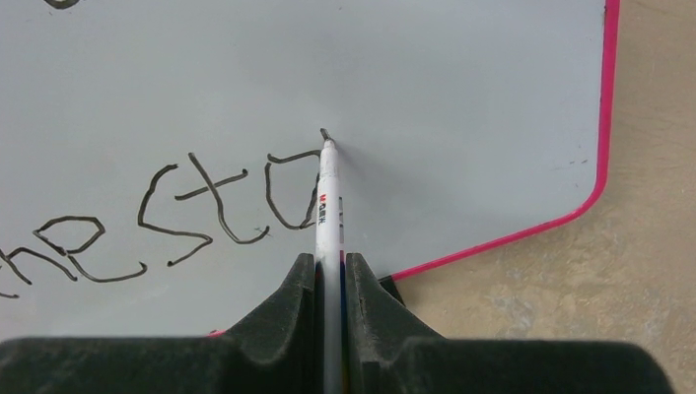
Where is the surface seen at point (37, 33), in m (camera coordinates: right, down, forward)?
(-0.106, -0.056, 0.144)

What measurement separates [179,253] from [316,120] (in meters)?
0.102

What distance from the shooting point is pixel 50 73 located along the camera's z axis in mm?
153

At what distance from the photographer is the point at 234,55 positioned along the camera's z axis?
0.154 meters

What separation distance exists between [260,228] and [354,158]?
0.059m

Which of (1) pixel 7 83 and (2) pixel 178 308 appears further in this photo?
(2) pixel 178 308

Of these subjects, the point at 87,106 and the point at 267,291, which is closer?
the point at 87,106

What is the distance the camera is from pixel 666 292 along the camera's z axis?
0.842 feet

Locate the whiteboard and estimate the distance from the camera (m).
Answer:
(462, 94), 0.171 m

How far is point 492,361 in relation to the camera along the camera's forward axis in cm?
3.2

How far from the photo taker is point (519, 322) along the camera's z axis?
0.871ft

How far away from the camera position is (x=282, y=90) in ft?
0.540

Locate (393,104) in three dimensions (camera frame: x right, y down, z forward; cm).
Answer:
(1.8, -3.7, 17.3)

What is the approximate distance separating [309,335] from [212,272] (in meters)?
0.162

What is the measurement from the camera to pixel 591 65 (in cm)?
16.9

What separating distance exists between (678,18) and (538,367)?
361 millimetres

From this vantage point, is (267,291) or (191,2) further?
(267,291)

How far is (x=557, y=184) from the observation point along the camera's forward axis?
8.11 inches
